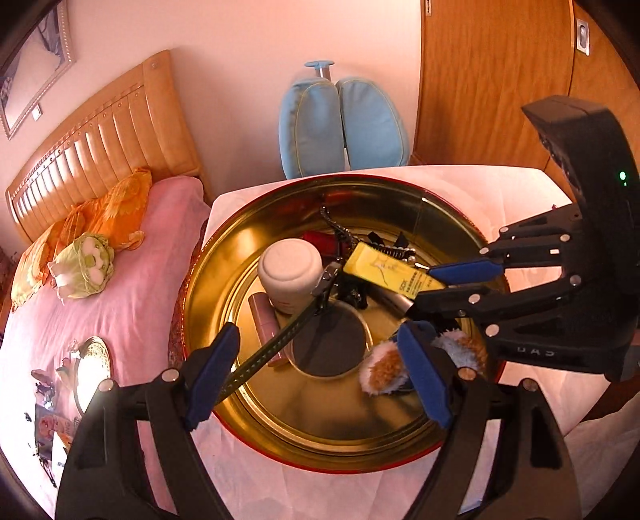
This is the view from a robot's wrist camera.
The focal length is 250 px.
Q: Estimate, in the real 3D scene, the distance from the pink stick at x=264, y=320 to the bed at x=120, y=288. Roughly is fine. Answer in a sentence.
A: I'd say 659 mm.
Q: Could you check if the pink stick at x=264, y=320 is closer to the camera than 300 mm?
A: yes
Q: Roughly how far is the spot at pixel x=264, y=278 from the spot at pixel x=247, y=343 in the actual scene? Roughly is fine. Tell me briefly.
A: Looks like 73 mm.
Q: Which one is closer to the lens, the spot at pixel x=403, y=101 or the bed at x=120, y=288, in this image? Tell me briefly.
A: the bed at x=120, y=288
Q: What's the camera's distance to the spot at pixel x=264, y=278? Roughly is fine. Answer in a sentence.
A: The camera is 209 mm from the spot at pixel x=264, y=278.
